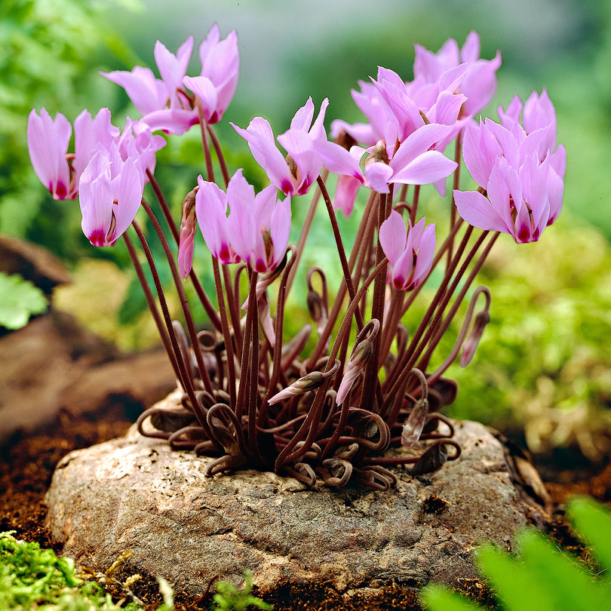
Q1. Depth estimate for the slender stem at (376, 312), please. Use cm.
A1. 22.5 centimeters

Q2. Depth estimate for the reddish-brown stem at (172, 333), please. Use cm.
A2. 22.6 centimeters

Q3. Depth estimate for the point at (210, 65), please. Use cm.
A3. 23.3 centimeters

